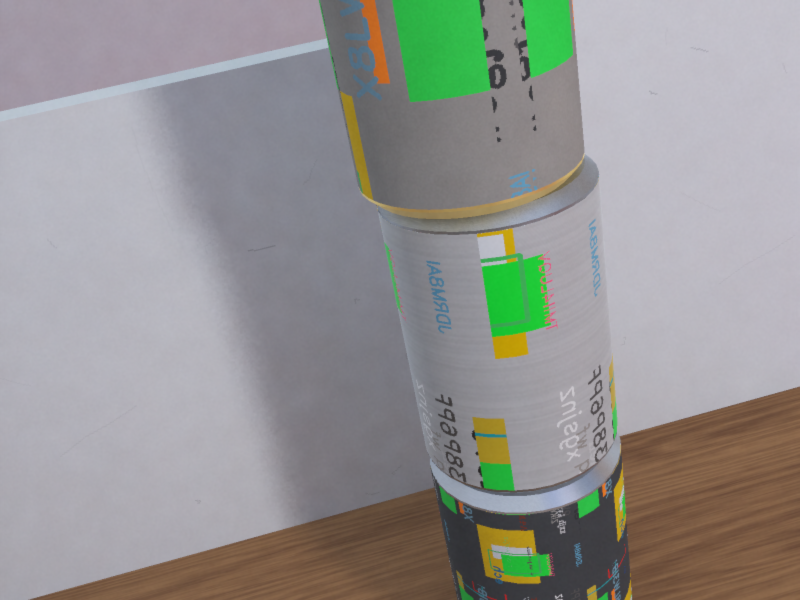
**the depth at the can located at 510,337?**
11.1 inches

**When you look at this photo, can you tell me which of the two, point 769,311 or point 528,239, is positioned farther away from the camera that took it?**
Point 769,311

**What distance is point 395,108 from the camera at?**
9.8 inches

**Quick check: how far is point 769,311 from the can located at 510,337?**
10.5 inches

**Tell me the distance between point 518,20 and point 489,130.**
1.2 inches

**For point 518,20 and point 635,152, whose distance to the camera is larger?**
Point 635,152

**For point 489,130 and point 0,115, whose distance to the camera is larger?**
Point 0,115

